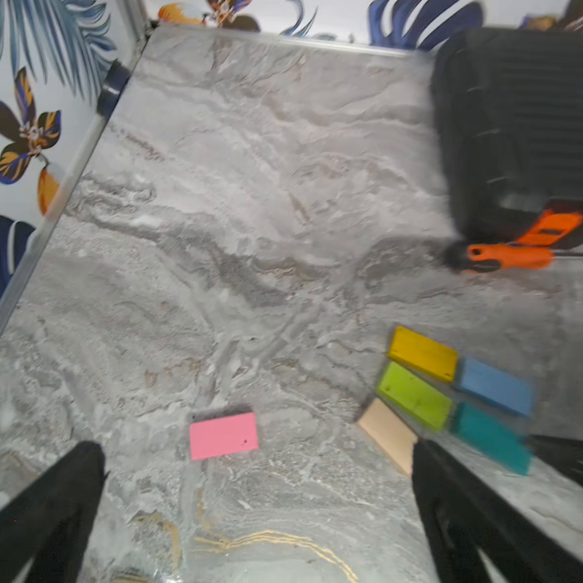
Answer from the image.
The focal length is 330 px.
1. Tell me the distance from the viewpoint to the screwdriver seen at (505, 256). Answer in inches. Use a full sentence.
Seen from the camera, the screwdriver seen at (505, 256) lies at a depth of 13.9 inches.
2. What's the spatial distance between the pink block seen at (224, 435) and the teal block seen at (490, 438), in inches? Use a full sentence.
The pink block seen at (224, 435) and the teal block seen at (490, 438) sit about 9.5 inches from each other.
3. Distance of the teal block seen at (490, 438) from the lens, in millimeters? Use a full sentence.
The teal block seen at (490, 438) lies at roughly 293 millimeters from the camera.
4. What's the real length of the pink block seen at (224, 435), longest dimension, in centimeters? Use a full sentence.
Tip to tip, the pink block seen at (224, 435) measures about 6.1 centimeters.
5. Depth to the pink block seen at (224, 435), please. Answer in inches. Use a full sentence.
The pink block seen at (224, 435) has a depth from the camera of 11.6 inches.
